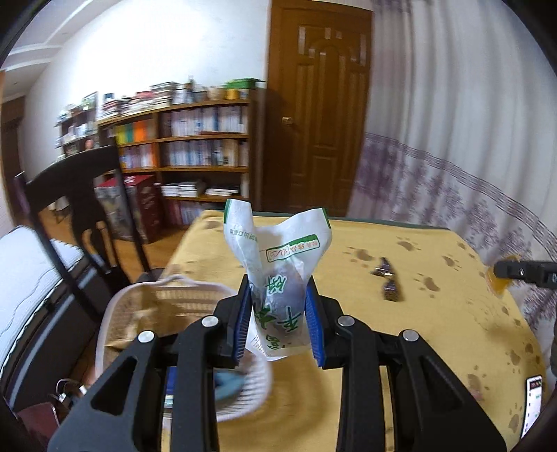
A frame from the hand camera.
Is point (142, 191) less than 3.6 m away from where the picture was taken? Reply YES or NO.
YES.
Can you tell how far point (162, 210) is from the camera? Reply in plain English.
In this image, the depth of point (162, 210) is roughly 1.74 m.
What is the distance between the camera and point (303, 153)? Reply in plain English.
From where the picture was taken, point (303, 153) is about 1.66 m away.
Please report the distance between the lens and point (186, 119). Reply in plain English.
The distance from the camera to point (186, 119) is 1.42 m.
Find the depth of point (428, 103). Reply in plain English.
Point (428, 103) is at a depth of 0.74 m.
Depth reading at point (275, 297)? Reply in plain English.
Point (275, 297) has a depth from the camera of 0.11 m.
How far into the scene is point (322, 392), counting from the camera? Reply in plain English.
From where the picture was taken, point (322, 392) is about 0.19 m away.
